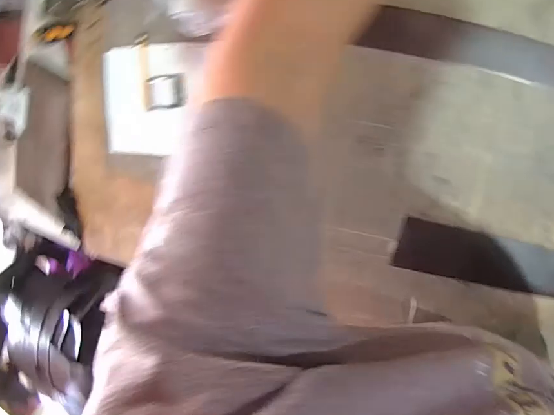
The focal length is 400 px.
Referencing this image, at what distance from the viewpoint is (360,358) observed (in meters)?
0.180

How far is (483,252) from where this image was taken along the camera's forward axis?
0.402m

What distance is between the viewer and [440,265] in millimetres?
425

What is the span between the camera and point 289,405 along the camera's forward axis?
13.7 cm

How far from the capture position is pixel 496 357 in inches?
8.71

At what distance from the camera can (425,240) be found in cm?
42.3

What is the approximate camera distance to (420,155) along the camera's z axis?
1.313 feet

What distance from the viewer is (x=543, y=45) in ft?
1.013

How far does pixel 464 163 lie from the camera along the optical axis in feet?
1.250
